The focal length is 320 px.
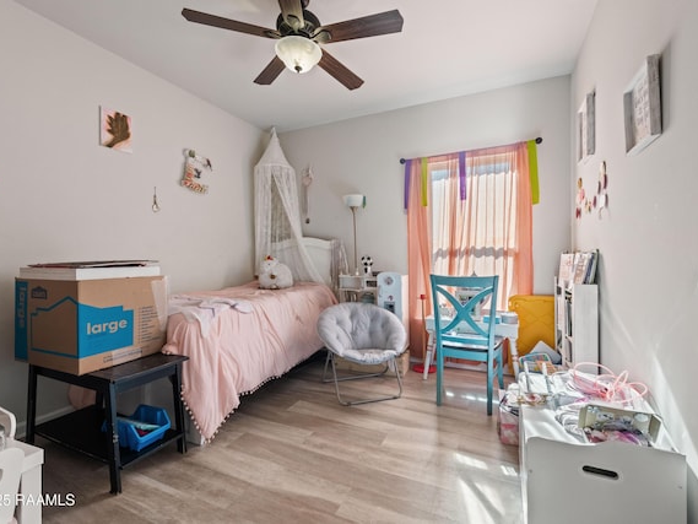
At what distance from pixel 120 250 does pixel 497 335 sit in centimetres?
304

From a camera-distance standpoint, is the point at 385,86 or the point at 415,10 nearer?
the point at 415,10

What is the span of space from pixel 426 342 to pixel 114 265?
8.66 feet

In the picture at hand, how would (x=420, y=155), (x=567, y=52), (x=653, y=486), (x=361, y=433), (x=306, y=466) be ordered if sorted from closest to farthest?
(x=653, y=486) → (x=306, y=466) → (x=361, y=433) → (x=567, y=52) → (x=420, y=155)

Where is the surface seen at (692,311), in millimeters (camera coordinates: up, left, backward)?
(-153, -1077, -975)

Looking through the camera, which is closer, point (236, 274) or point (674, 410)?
point (674, 410)

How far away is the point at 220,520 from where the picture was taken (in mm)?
1380

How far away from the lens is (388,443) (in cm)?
190

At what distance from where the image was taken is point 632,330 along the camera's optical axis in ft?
4.75

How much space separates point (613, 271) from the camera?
1.72 metres

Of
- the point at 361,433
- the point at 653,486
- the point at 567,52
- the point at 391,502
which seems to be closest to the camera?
the point at 653,486

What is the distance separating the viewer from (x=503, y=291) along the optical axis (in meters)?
3.01

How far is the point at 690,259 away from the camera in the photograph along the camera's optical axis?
3.24 feet

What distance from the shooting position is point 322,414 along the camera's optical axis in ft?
7.47

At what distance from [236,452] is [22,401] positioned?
1468 mm

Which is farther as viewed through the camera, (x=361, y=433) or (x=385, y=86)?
(x=385, y=86)

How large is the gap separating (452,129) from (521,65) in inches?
29.5

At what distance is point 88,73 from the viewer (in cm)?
241

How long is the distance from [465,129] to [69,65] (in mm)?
3214

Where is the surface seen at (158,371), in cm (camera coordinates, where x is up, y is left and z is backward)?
(-57, 99, -171)

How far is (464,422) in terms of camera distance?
2109 mm

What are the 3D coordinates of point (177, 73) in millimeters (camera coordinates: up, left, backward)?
(1642, 1487, -2839)

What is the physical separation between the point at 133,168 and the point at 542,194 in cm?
355
